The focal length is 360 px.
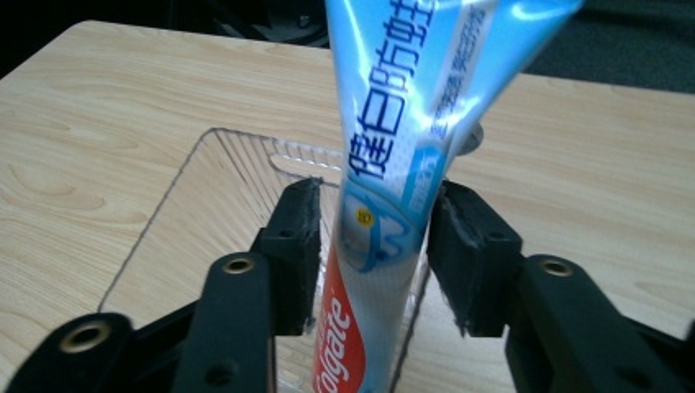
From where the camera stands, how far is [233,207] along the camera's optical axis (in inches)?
7.37

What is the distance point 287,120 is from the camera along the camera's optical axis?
32.6cm

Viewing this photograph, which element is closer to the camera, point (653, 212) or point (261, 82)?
point (653, 212)

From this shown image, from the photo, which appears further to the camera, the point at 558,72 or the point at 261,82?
the point at 558,72

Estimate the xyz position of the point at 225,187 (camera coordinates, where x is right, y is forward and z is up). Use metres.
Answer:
(-0.060, 0.177, 0.005)

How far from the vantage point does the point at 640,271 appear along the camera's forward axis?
0.21 metres

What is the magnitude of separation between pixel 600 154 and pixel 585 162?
14 mm

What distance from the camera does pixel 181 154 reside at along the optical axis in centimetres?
32.2

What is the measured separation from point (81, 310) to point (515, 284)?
0.947 ft

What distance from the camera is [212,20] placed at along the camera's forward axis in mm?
1347

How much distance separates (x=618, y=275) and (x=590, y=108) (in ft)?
0.47

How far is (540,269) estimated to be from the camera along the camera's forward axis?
0.07 meters

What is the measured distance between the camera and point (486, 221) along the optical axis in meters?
0.08

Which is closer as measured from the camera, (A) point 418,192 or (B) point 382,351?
(A) point 418,192

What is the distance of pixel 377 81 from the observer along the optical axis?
7.4 centimetres

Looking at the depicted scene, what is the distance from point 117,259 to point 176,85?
201mm

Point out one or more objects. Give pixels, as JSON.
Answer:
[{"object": "clear plastic box", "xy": [204, 197]}]

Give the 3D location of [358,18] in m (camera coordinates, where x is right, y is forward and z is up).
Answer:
(0.003, 0.073, 0.037)
